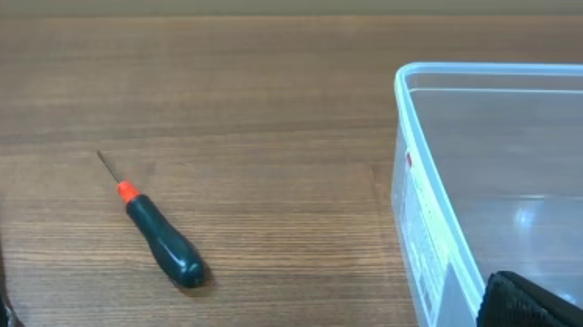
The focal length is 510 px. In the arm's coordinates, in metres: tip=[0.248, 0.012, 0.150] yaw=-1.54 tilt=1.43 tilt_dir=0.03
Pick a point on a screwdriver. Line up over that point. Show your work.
Screwdriver: pixel (176, 256)
Spot straight below the gripper: below the image
Error right in the image ≈ -0.041 m
Error up in the image ≈ 0.136 m
Image right, in the arm's axes = (cos(yaw), sin(yaw)) = (cos(-1.54), sin(-1.54)) = (0.031, -1.000)
Image up, in the arm's axes = (-sin(yaw), cos(yaw)) = (1.000, 0.031)
Move = error right × image right + error up × image up = -0.041 × (0.031, -1.000) + 0.136 × (1.000, 0.031) = (0.135, 0.045) m
Goal = tip + move = (0.248, 0.012) + (0.135, 0.045) = (0.383, 0.057) m
Length of the move = √(0.135² + 0.045²) = 0.142 m
Already lined up (within 0.02 m)? 0.142 ≥ 0.02, so no
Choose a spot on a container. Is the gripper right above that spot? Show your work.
Container: pixel (568, 162)
Spot straight below the gripper: below the image
Error right in the image ≈ 0.209 m
Error up in the image ≈ 0.195 m
Image right, in the arm's axes = (cos(yaw), sin(yaw)) = (cos(-1.54), sin(-1.54)) = (0.031, -1.000)
Image up, in the arm's axes = (-sin(yaw), cos(yaw)) = (1.000, 0.031)
Move = error right × image right + error up × image up = 0.209 × (0.031, -1.000) + 0.195 × (1.000, 0.031) = (0.201, -0.203) m
Goal = tip + move = (0.248, 0.012) + (0.201, -0.203) = (0.449, -0.191) m
Length of the move = √(0.201² + (-0.203)²) = 0.286 m
Lined up (within 0.02 m)? 0.286 ≥ 0.02, so no
